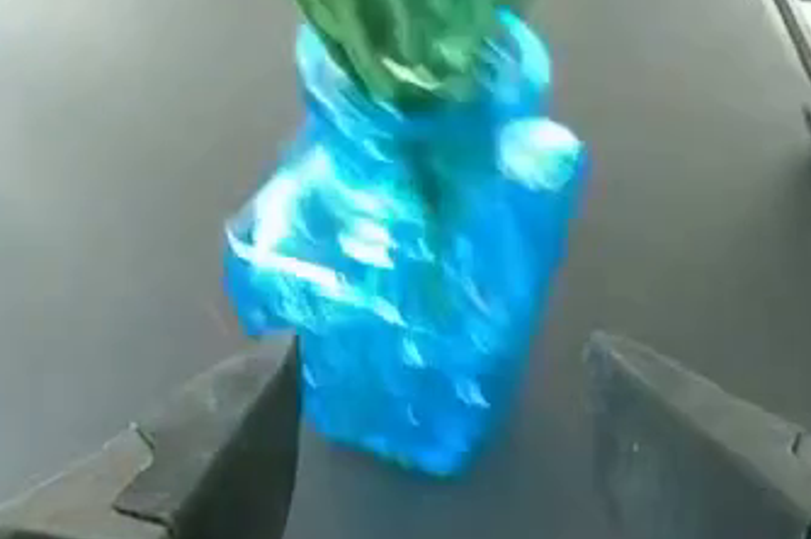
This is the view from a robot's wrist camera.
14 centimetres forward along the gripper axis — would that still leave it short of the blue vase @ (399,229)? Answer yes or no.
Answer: no
